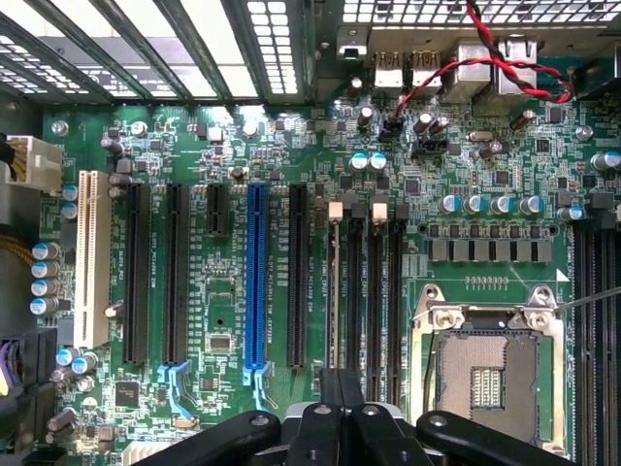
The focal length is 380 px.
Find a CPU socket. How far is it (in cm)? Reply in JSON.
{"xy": [490, 374], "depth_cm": 19.0}
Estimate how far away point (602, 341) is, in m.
0.189
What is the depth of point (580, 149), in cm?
19.4
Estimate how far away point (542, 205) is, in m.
0.186
